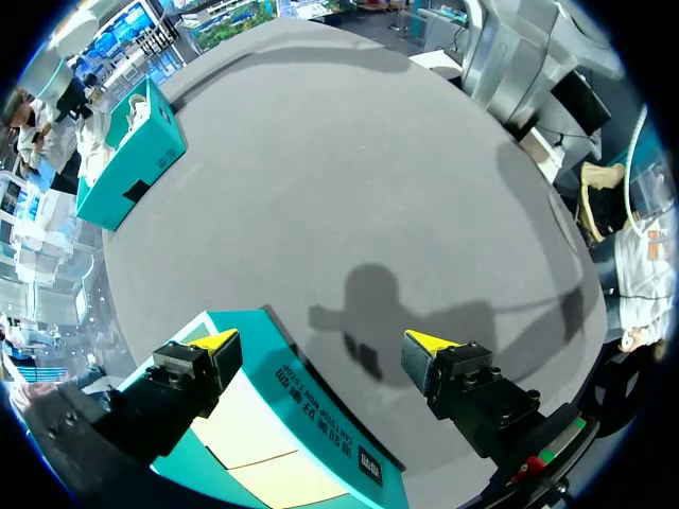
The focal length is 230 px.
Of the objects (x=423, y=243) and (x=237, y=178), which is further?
(x=237, y=178)

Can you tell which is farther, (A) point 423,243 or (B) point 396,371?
(A) point 423,243

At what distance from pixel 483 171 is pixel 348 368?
1.315ft

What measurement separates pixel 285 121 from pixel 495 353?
1.829 ft

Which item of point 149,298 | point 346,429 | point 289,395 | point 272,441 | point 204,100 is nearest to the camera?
point 289,395

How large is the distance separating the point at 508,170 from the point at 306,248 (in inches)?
16.35

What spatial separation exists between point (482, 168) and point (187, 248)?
55.3 cm

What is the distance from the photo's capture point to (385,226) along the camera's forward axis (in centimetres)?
31.8

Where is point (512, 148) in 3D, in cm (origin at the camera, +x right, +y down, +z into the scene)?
(38.8, -22.7, 32.6)

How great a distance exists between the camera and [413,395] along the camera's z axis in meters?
0.26

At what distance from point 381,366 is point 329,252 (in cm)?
17.7

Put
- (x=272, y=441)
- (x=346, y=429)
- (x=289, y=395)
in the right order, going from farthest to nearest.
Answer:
(x=272, y=441)
(x=346, y=429)
(x=289, y=395)

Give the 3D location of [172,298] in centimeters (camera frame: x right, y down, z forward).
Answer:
(-28.9, 8.0, 32.4)

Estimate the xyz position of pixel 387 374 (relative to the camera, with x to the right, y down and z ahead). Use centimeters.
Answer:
(7.7, 16.8, 27.5)

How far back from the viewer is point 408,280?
11.79 inches

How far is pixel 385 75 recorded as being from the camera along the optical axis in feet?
1.28

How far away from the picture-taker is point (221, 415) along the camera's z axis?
26.9 cm

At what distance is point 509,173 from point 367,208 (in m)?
0.31

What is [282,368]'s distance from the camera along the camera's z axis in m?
0.23

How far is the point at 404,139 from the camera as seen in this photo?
346mm

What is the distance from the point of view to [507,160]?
32.2 centimetres

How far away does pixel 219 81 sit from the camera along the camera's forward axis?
450 millimetres

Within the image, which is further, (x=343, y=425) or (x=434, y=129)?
(x=434, y=129)
